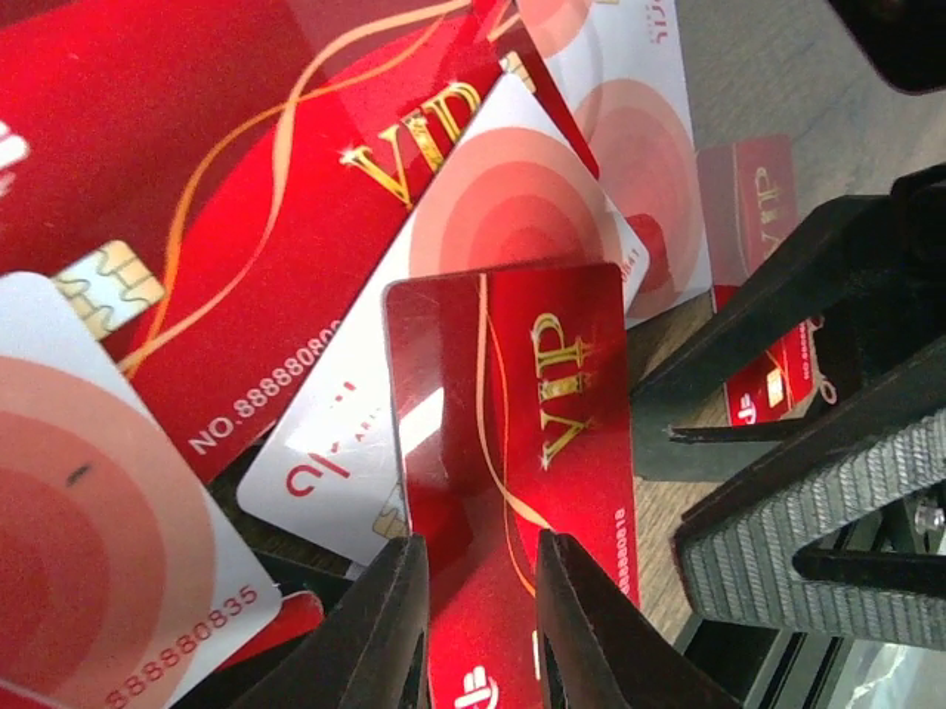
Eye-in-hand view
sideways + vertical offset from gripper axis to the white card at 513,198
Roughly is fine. 1 cm to the right and 5 cm up.
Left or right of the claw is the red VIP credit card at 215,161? Left.
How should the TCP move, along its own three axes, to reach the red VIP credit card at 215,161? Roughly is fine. 4 cm to the left, 6 cm up and 1 cm forward.
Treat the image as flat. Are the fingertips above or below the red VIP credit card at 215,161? Below.
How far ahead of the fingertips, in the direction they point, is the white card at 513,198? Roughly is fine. 4 cm.
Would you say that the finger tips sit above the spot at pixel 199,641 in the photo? Yes.
